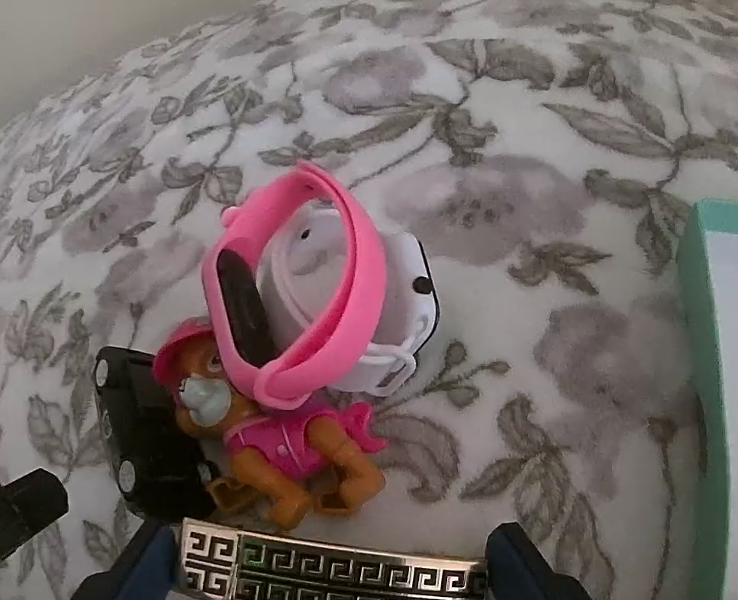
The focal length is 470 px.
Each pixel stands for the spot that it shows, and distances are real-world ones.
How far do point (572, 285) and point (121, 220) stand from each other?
231 mm

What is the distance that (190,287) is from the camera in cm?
19.9

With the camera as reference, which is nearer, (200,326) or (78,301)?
(200,326)

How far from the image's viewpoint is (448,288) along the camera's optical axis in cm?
16.2

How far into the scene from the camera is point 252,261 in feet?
0.447

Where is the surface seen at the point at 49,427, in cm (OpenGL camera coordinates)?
(-15.6, -5.6, -18.5)

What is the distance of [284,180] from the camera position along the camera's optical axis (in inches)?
5.12

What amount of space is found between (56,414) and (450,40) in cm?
27.7

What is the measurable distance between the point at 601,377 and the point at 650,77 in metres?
0.162

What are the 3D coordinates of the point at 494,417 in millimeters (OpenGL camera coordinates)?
(38, -34, -134)

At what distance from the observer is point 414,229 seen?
7.07 inches

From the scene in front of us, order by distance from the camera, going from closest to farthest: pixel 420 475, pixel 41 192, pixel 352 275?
1. pixel 352 275
2. pixel 420 475
3. pixel 41 192

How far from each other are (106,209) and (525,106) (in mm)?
233

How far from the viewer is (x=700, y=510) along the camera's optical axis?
3.83 inches

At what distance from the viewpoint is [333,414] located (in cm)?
12.8

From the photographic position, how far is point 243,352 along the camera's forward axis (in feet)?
0.379

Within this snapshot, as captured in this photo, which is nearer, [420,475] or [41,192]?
[420,475]

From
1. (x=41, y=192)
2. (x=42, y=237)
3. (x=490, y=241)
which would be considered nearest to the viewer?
(x=490, y=241)

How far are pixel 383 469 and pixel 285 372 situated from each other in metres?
0.049

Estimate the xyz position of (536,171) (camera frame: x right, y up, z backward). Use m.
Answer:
(0.068, 0.055, -0.179)

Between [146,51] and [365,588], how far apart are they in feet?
1.779

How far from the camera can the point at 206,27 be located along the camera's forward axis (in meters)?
0.401

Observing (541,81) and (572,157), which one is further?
(541,81)
